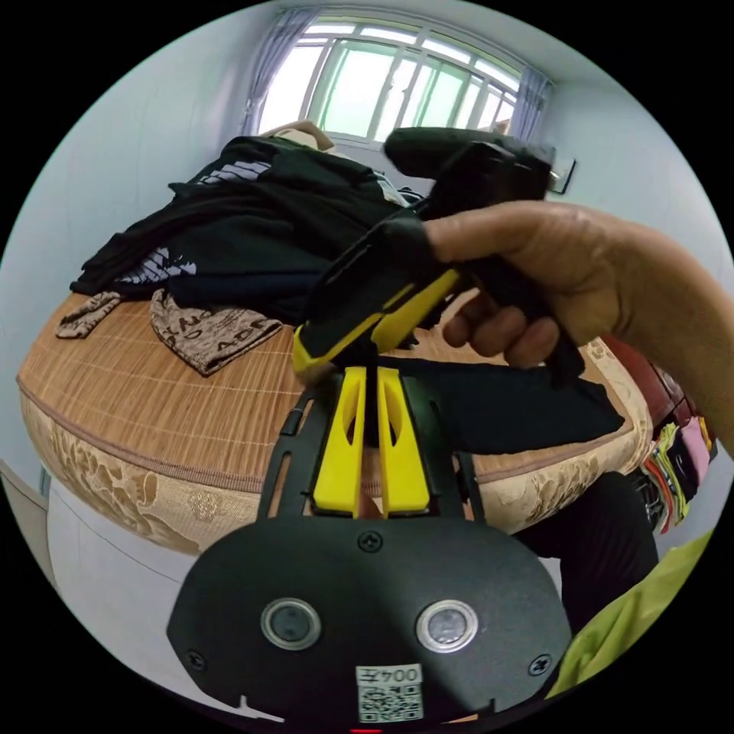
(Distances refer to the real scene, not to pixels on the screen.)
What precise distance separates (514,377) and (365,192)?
1.751 feet

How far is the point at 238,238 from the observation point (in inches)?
11.66

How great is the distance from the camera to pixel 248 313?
1.094ft

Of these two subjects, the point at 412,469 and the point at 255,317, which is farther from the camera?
the point at 255,317

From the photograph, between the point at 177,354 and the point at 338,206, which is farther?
the point at 338,206

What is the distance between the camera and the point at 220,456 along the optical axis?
18.3 centimetres

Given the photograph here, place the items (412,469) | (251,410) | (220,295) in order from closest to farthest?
(412,469), (251,410), (220,295)

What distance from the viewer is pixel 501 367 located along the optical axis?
41.2cm

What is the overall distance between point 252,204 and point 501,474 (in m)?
0.61

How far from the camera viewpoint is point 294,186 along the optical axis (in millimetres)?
312

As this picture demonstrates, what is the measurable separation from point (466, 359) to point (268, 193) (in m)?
0.51

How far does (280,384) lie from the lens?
0.873ft

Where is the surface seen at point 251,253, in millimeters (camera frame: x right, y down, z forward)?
(-203, -208, 309)

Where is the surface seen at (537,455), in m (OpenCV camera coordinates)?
(0.288, 0.139, 0.284)

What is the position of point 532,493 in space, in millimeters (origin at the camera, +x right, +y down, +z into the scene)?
(254, 186, 245)

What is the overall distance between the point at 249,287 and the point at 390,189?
47.4 cm

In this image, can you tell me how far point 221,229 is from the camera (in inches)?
11.12

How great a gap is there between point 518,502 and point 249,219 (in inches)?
25.04

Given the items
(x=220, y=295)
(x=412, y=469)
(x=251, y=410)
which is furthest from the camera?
(x=220, y=295)

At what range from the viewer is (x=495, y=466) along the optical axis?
25.8 cm

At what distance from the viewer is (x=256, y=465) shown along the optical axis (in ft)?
0.62

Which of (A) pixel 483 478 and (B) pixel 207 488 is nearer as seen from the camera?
(B) pixel 207 488

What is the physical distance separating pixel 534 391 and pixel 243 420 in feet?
1.73
